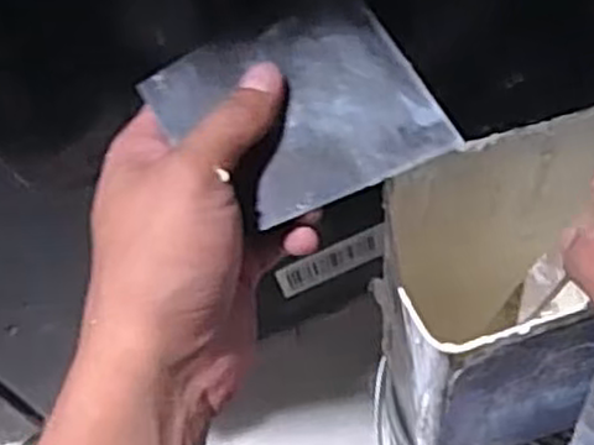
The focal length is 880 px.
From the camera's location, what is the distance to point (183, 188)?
303 millimetres

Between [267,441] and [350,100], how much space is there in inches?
21.58

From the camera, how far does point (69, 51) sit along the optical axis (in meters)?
0.482

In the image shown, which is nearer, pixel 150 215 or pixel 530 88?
pixel 150 215

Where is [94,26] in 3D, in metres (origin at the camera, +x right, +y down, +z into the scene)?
(-0.110, -0.107, 0.490)

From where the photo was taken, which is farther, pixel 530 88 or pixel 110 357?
pixel 530 88

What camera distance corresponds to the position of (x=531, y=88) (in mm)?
649

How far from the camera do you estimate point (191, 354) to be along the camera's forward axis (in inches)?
11.88

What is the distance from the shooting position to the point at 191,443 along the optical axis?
31.0cm

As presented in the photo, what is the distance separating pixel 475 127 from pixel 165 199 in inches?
15.40

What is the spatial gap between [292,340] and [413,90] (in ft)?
1.787

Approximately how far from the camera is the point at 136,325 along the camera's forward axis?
29.6cm

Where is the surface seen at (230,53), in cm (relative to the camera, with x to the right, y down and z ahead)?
(-2.7, -6.9, 36.2)

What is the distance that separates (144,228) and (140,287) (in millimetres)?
20

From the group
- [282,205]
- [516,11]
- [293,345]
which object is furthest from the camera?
[293,345]

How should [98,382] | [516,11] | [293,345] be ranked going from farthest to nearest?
[293,345] → [516,11] → [98,382]

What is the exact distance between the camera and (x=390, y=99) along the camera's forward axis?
13.80 inches

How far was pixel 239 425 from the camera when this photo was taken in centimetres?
83.7

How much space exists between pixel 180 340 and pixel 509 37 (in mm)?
429

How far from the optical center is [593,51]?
63.9cm

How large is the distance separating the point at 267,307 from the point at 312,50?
1.717 ft

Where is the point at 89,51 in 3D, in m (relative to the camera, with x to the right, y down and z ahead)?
(-0.112, -0.094, 0.490)
